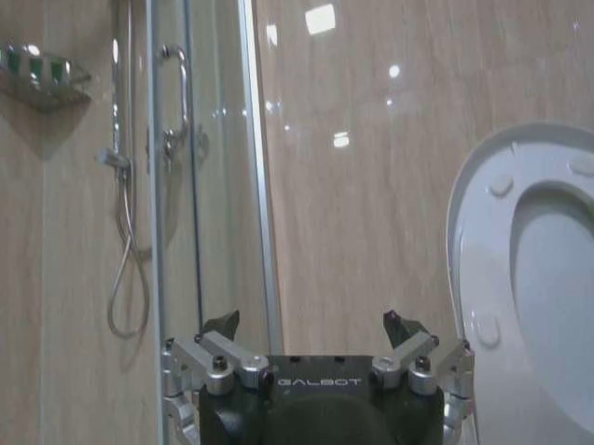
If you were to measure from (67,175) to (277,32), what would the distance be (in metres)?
0.88

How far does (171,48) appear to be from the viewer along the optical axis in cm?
57.6

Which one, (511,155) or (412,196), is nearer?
(511,155)

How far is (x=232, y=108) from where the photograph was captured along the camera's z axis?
3.000 feet

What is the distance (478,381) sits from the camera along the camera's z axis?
1.525 feet

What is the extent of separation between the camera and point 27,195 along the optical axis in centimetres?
108.1

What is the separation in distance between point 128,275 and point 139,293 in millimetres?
62

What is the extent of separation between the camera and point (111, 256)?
102.7cm

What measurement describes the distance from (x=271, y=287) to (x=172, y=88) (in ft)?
1.69

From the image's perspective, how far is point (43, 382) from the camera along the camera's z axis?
104.1cm

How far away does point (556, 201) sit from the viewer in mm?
542

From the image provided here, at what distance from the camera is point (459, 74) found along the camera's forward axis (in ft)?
2.87

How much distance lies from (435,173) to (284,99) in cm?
50.8

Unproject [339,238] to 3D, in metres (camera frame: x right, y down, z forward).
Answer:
(0.127, 0.035, 0.904)

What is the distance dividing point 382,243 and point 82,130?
3.723ft

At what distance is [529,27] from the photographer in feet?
2.78

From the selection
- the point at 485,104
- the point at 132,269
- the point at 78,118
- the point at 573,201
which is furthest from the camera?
the point at 78,118

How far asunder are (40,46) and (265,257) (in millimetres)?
1151

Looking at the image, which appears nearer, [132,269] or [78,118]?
[132,269]

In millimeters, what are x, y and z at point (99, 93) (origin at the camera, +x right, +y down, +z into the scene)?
(-748, -365, 1143)

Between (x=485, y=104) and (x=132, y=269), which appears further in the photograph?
(x=132, y=269)

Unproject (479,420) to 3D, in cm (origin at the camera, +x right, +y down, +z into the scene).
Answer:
(28.4, 23.0, 45.9)

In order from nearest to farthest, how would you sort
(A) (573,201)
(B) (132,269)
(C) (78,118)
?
(A) (573,201) < (B) (132,269) < (C) (78,118)
